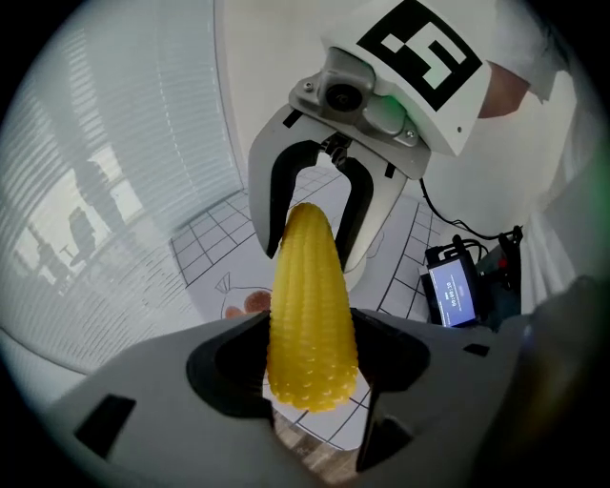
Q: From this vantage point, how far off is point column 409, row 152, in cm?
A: 7.6 centimetres
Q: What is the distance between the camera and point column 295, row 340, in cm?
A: 6.2 centimetres
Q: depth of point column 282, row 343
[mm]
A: 63 millimetres
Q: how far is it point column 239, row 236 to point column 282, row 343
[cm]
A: 29.9 centimetres
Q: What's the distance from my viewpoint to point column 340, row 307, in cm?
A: 7.6 centimetres
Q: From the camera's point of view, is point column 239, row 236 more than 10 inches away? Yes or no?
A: yes
